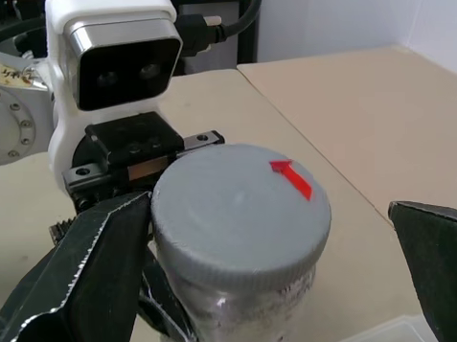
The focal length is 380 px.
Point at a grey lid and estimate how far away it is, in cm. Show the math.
Position in the image: (236, 229)
Endpoints: (153, 218), (330, 218)
Size in the image = 330 - 153 = 177 px
True size ≈ 4.5 cm
Distance = focal length · true size / size in the image = 380 · 4.5 / 177 = 9.7 cm
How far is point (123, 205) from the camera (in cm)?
8.2
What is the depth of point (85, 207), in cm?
15.9
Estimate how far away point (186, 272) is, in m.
0.090
